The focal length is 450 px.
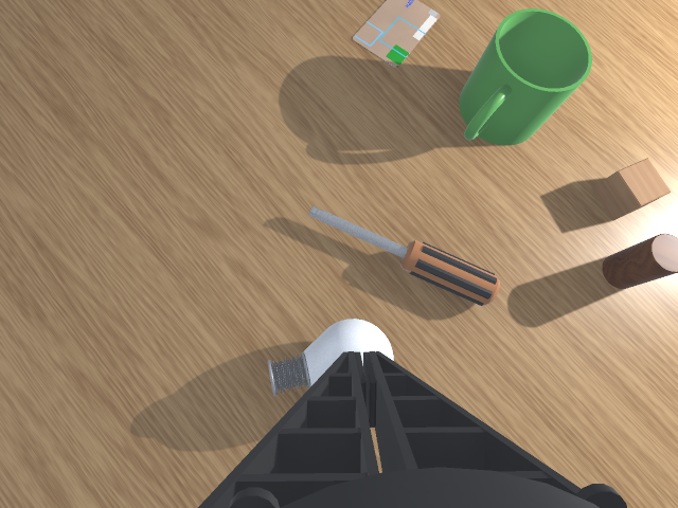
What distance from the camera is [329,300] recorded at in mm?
364

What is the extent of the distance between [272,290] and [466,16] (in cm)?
34.9

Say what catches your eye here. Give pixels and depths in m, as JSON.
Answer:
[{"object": "card", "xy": [396, 30], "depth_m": 0.451}, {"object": "screwdriver", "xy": [427, 262], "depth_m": 0.354}, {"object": "bulb", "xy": [327, 352], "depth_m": 0.302}, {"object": "cylinder", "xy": [642, 261], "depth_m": 0.353}, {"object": "block", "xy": [630, 188], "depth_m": 0.384}, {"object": "mug", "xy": [536, 60], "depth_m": 0.416}]

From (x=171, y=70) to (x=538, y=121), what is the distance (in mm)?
331

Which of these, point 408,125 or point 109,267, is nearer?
point 109,267

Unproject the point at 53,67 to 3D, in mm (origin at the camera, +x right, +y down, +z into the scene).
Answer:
(-252, -165, 398)

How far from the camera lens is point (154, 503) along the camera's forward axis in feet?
1.012

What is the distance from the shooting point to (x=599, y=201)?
16.49 inches

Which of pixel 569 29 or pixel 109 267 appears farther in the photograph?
pixel 569 29

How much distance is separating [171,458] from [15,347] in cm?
14.0

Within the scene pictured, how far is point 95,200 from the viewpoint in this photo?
1.203 feet

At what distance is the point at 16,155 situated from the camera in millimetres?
371

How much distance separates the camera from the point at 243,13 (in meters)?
0.438

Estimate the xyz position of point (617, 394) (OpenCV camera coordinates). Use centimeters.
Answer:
(22.6, 11.4, 36.7)

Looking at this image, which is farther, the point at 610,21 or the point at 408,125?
the point at 610,21

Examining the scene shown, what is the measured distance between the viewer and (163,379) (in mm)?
332

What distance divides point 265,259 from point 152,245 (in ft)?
0.298

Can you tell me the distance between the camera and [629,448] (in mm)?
355
